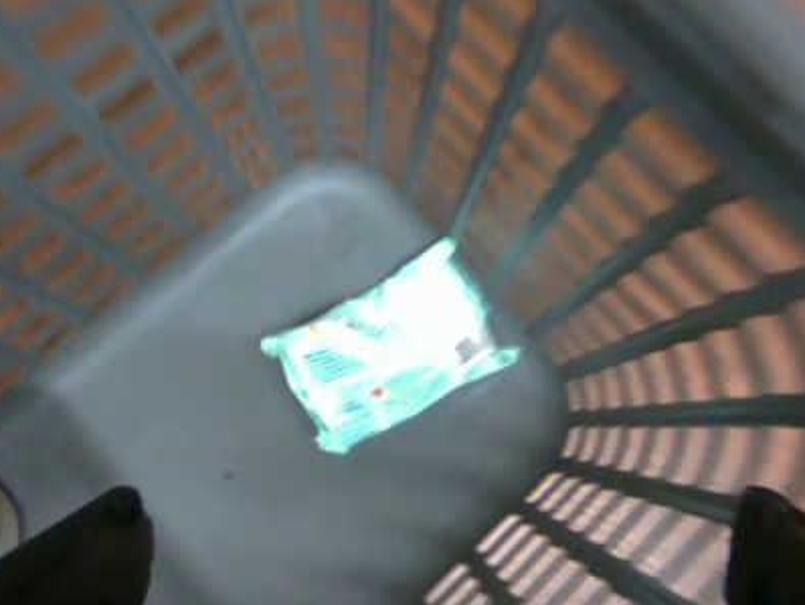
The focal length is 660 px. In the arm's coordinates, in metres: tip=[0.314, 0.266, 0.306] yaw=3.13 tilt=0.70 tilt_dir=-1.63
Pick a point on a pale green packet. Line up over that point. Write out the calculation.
Pale green packet: at (399, 344)
Going straight down, the gripper lands at: (382, 475)
Offset right in the image ≈ 0.008 m
Offset up in the image ≈ 0.071 m
Image right, in the arm's axes = (cos(yaw), sin(yaw)) = (cos(3.13), sin(3.13)) = (-1.000, 0.012)
Image up, in the arm's axes = (-sin(yaw), cos(yaw)) = (-0.012, -1.000)
Move = offset right × image right + offset up × image up = 0.008 × (-1.000, 0.012) + 0.071 × (-0.012, -1.000) = (-0.009, -0.071) m
New position = tip + move = (0.314, 0.266) + (-0.009, -0.071) = (0.305, 0.195) m
Distance to move = √((-0.009)² + (-0.071)²) = 0.072 m
Lined up to begin with (within 0.02 m)? 0.072 ≥ 0.02, so no
